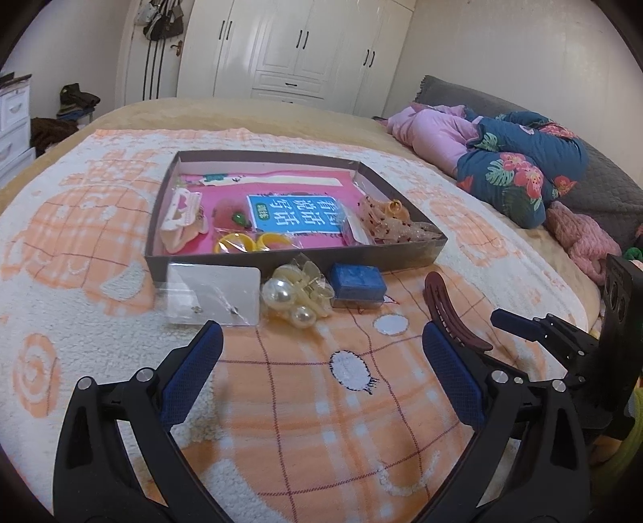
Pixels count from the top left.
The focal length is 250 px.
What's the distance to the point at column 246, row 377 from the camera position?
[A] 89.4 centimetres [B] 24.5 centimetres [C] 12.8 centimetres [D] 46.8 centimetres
C
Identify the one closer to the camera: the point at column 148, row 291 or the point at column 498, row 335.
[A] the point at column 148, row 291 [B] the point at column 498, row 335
A
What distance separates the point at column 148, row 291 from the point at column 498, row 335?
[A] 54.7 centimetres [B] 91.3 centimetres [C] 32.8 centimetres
C
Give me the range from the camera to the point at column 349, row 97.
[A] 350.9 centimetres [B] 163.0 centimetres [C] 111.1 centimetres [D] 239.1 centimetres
D
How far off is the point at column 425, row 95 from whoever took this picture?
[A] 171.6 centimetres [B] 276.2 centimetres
A
